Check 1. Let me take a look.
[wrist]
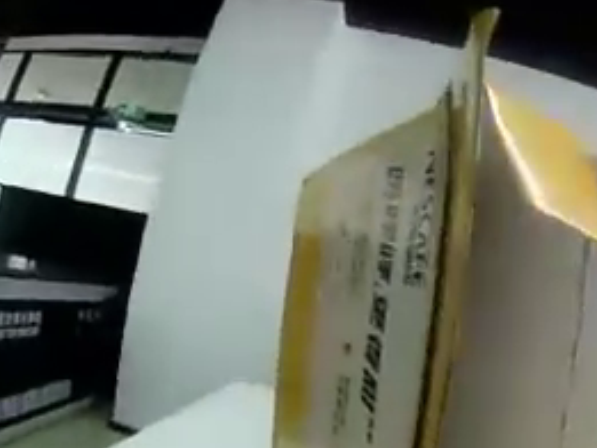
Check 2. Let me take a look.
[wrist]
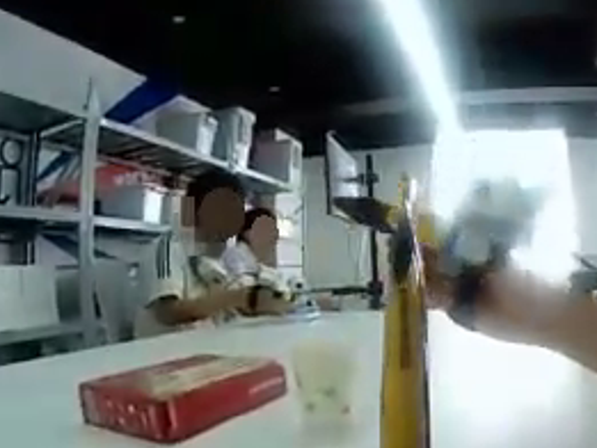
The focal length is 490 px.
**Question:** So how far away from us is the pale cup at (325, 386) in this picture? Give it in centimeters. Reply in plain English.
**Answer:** It's roughly 48cm from the lens.

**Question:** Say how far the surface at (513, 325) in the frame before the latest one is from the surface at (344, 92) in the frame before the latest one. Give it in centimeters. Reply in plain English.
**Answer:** approx 274cm

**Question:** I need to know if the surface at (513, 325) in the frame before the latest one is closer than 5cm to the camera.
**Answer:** no

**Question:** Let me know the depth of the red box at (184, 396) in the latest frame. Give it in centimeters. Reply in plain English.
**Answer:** Somewhere near 48cm.

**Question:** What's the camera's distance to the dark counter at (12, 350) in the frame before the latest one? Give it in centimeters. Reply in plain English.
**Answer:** Roughly 181cm.

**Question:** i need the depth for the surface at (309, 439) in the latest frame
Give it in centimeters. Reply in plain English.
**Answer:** 46cm.

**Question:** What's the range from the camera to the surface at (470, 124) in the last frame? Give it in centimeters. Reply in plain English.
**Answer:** It's about 493cm away.

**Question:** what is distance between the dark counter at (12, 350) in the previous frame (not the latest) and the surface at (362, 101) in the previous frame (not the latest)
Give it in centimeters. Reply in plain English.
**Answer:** Around 222cm, point to point.

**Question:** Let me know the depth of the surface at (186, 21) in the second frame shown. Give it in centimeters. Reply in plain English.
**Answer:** I'd say 331cm.

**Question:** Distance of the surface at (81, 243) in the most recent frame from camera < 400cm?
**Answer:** yes

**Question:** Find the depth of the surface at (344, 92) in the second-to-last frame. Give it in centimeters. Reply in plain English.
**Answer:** Looks like 271cm.

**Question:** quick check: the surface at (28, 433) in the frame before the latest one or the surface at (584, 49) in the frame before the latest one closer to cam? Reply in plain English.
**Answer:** That would be the surface at (28, 433) in the frame before the latest one.

